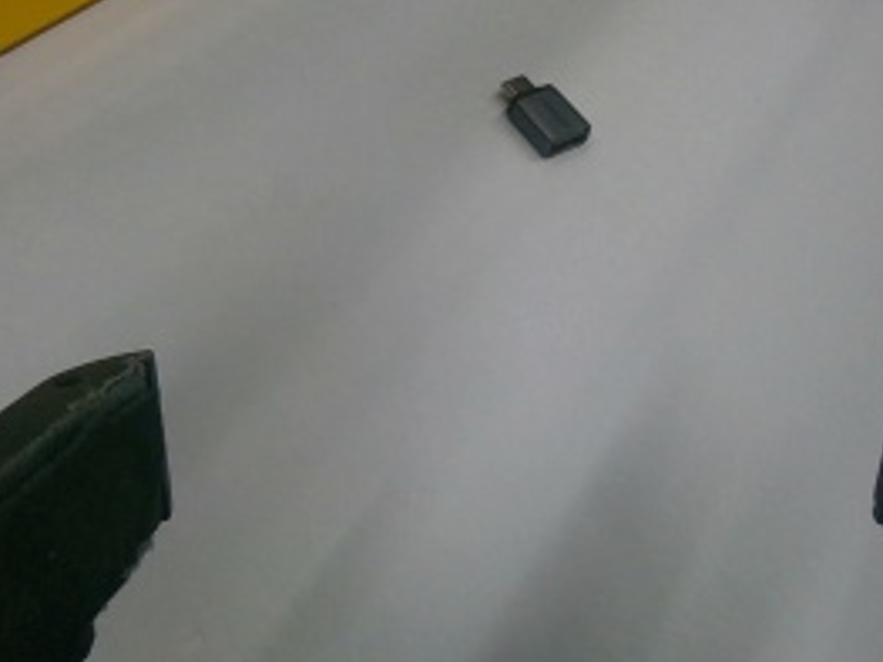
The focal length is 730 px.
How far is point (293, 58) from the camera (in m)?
0.21
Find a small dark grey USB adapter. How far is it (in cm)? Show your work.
Position in the image: (542, 115)
Edge pixels: (521, 133), (562, 98)
Span in pixels = sqrt((562 - 521)^2 + (133 - 98)^2) = 54 px
Physical span: about 1.5 cm
Depth = focal length * physical span / span in pixels = 730 * 1.5 / 54 = 20.3 cm
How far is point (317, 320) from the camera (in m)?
0.16
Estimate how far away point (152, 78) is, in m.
0.20
